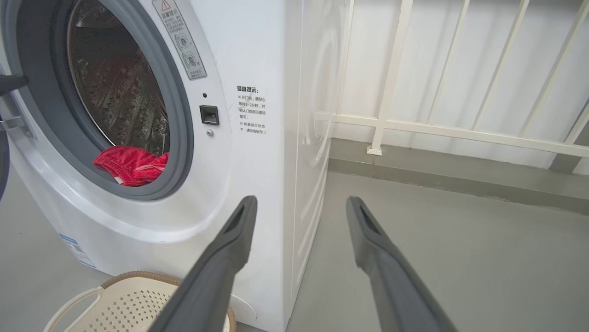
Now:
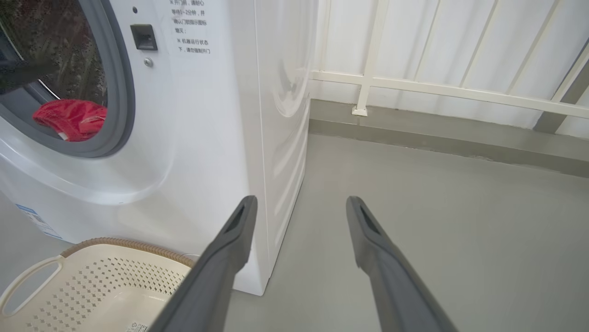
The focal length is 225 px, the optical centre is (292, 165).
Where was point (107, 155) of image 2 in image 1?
[159, 198]
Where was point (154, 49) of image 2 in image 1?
[217, 124]
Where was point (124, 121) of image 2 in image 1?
[180, 173]
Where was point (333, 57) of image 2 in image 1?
[348, 101]
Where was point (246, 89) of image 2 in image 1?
[288, 156]
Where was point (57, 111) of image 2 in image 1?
[114, 158]
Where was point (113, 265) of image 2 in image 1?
[144, 298]
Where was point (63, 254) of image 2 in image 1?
[103, 286]
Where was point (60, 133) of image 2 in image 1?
[115, 178]
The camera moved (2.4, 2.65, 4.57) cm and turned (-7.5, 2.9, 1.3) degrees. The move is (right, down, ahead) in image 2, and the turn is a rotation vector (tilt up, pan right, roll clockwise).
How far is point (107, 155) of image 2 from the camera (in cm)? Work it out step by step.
In image 1: (159, 198)
Lens distortion: small
With the camera's turn undone = (159, 198) rotated by (7.5, -2.9, -1.3) degrees = (145, 172)
Shift in x = 145 - 107 = 38 px
Pixels from centre = 145 - 292 = -147 px
Depth = (focal length · move right - pixels from centre · move ahead) / shift = (225 · 2.4 - (-147) · 4.57) / 38 = (540 - (-671.79)) / 38 = 1211.79 / 38 = 31.9 cm
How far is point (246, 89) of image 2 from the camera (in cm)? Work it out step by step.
In image 1: (288, 156)
Lens distortion: small
With the camera's turn undone = (288, 156) rotated by (7.5, -2.9, -1.3) degrees = (276, 126)
Shift in y = 126 - 89 = 37 px
Pixels from centre = 126 - 165 = -39 px
Depth = (focal length · move down - pixels from centre · move ahead) / shift = (225 · 2.65 - (-39) · 4.57) / 37 = (596.25 - (-178.23)) / 37 = 774.48 / 37 = 20.9 cm
